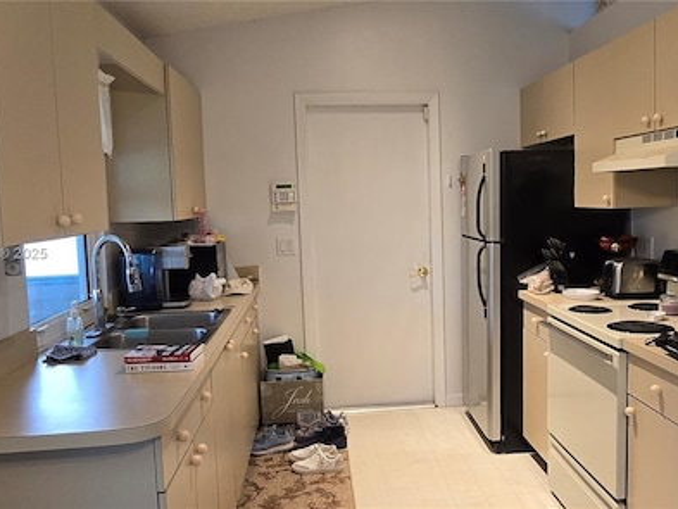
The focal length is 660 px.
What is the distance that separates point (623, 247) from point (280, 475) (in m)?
2.06

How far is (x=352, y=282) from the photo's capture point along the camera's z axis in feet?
13.7

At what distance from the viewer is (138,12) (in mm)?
3397

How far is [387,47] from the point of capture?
3993 millimetres

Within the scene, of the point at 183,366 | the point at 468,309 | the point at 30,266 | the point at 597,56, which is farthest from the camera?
the point at 468,309

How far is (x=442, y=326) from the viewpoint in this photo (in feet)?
13.7

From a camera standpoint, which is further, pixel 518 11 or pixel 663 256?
pixel 518 11

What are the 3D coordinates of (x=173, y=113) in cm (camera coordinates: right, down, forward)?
(-80, -69, 326)

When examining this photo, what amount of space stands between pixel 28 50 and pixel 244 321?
1.83 meters

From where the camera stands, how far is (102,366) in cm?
212

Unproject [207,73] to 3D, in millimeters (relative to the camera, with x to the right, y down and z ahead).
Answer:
(-778, -1082, 3976)

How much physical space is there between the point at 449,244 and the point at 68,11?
267cm

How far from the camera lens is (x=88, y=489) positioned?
1.60 meters

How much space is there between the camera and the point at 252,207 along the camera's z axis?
405cm

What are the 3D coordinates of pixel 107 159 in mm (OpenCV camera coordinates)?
(-1077, -444, 3142)

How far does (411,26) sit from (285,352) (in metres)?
2.14

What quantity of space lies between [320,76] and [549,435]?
2428mm

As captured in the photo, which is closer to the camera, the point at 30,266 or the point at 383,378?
the point at 30,266

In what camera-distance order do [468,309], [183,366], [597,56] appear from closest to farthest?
[183,366] < [597,56] < [468,309]

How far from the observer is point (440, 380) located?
4191mm

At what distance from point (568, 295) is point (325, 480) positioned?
147 centimetres

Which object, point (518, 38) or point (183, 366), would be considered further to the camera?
point (518, 38)

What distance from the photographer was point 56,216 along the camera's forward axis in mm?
1806
